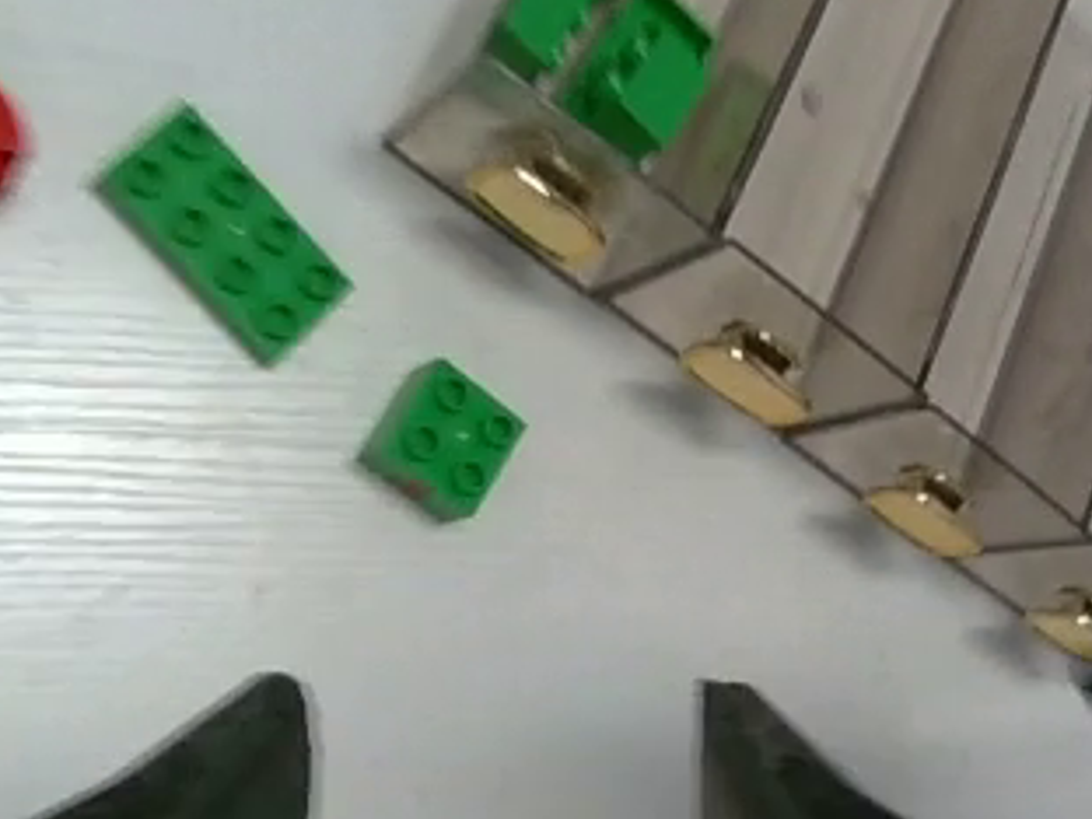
Q1. A curtain is raised over the photo from its bottom edge. Which of the small green brick at (446, 439) or the long green brick at (222, 229) gets covered first?
A1. the small green brick

Q2. Starting a slow downward pan at the top of the picture, which would a viewer see before the other: the long green brick at (222, 229) or the small green brick at (446, 439)?
A2. the long green brick

Q3. Suppose the frame were flipped horizontally; would the long green brick at (222, 229) then be leftward of the small green brick at (446, 439)?
A3. no

